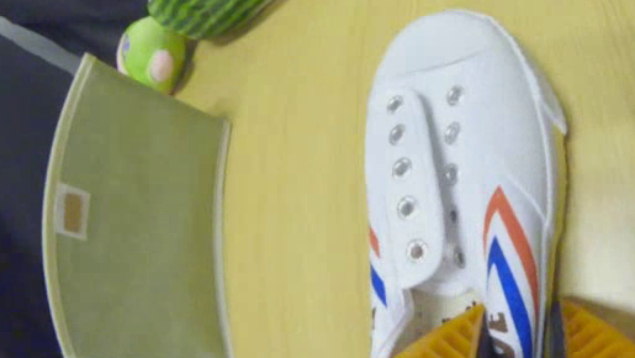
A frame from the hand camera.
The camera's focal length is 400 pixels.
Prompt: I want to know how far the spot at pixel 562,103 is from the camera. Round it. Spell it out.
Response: Fifteen centimetres

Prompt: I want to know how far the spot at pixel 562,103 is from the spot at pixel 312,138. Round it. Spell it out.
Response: Eighteen centimetres

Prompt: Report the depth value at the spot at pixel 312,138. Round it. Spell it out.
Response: Twenty-nine centimetres

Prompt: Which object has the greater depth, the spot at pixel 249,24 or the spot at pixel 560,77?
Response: The spot at pixel 249,24

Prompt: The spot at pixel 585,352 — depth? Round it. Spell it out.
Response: Nine centimetres

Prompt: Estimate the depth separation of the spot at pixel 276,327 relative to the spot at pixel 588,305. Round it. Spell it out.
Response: Fifteen centimetres

